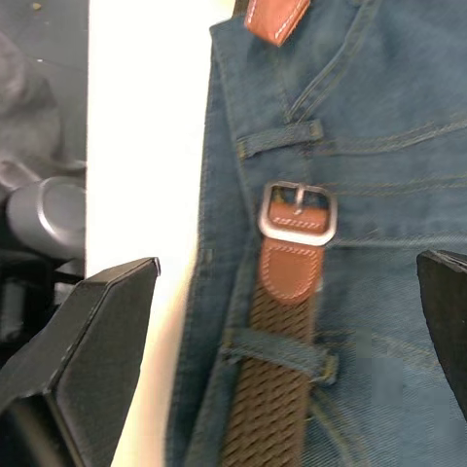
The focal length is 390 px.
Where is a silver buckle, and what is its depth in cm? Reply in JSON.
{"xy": [270, 231], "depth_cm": 18.9}
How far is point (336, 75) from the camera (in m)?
0.252
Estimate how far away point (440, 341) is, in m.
0.089
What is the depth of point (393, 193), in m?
0.219
